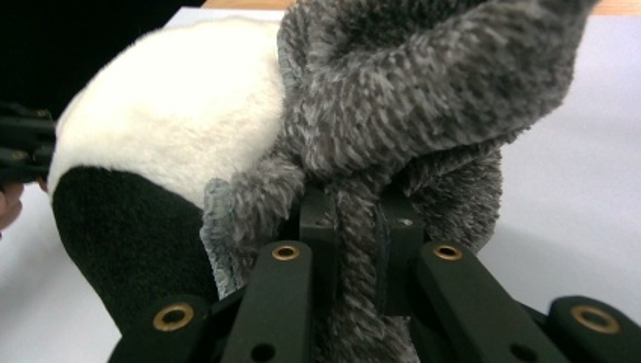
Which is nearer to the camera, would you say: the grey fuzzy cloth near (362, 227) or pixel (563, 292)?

grey fuzzy cloth near (362, 227)

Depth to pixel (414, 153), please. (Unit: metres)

0.077

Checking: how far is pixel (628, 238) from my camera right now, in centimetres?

15.3

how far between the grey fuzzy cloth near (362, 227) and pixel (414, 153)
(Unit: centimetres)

2.3

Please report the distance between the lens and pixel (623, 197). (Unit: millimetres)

162

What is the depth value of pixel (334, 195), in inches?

3.4

